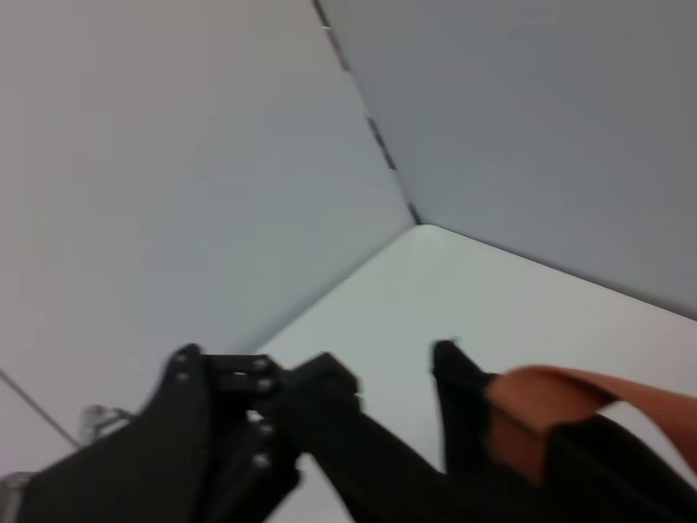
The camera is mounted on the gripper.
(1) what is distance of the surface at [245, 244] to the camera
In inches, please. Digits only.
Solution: 25.3
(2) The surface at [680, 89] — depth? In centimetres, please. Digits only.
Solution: 33.9
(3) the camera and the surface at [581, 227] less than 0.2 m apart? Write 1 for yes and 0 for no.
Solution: 0
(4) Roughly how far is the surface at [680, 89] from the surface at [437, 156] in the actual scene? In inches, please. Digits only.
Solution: 10.7
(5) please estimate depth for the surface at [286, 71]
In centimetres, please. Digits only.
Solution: 61.4
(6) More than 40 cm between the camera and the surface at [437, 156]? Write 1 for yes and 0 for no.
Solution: 1
